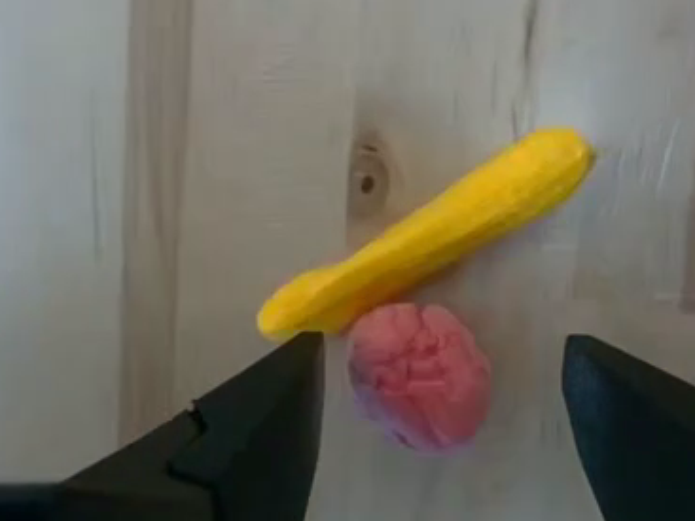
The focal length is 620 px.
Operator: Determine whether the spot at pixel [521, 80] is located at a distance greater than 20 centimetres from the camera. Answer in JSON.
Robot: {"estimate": false}
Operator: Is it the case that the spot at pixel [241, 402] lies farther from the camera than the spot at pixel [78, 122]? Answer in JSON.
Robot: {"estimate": false}
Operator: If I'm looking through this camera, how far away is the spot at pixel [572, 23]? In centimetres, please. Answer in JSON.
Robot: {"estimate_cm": 10.9}
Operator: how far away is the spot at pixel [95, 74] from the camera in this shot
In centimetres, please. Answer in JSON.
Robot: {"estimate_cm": 12.2}
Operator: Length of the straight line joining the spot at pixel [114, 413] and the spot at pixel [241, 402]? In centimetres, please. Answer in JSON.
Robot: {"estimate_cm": 6.6}
